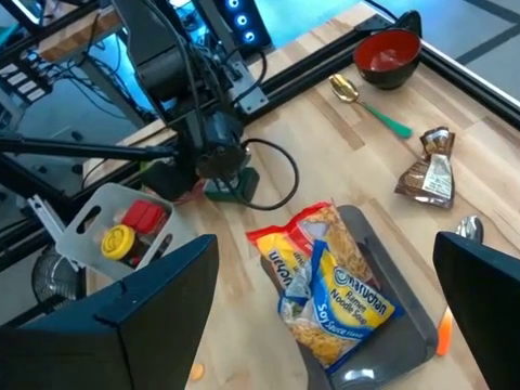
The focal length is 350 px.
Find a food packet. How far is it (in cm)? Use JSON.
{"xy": [333, 309], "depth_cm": 35.6}
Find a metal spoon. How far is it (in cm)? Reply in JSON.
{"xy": [345, 90], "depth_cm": 65.1}
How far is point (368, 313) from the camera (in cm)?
38.1
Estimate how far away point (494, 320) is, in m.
0.080
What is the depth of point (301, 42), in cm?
81.9
